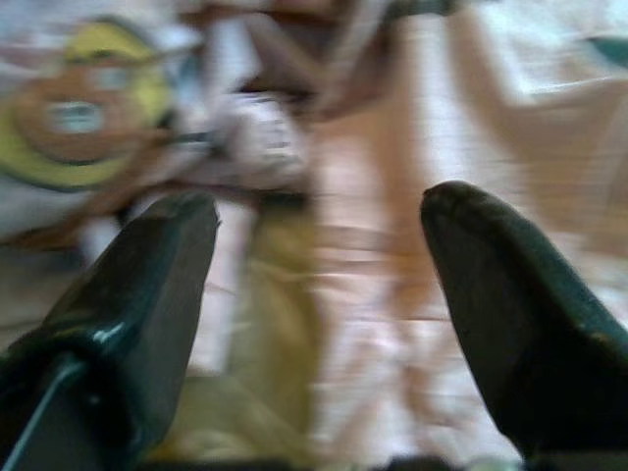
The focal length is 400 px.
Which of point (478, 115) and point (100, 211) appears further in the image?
point (478, 115)

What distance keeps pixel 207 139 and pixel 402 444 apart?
0.166m

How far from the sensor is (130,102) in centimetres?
15.5

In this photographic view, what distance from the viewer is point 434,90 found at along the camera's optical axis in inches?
8.07

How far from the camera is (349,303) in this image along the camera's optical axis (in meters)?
0.193

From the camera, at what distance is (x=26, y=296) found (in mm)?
214

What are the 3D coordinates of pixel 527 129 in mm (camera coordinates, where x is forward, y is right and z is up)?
(207, 116, 56)

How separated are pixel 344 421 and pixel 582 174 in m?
0.178

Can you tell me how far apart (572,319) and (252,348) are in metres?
0.174

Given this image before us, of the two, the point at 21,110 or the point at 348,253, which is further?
the point at 348,253

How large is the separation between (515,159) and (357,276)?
0.109m

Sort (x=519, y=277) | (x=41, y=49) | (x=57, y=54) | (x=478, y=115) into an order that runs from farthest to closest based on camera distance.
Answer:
1. (x=478, y=115)
2. (x=41, y=49)
3. (x=57, y=54)
4. (x=519, y=277)

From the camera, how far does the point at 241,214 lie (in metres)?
0.219

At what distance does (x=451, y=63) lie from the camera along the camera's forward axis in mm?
207

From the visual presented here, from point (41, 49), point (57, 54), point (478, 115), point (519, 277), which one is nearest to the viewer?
point (519, 277)

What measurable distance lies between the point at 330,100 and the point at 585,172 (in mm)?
143

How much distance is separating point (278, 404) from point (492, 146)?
177 millimetres

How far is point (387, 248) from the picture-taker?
7.92 inches

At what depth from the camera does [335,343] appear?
18.8cm

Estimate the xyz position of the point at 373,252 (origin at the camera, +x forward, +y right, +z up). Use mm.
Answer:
(200, 32, -10)

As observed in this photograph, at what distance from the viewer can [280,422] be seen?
0.650 feet

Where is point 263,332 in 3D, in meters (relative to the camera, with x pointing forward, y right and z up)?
(0.209, -0.026, -0.053)

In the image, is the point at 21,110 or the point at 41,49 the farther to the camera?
the point at 41,49
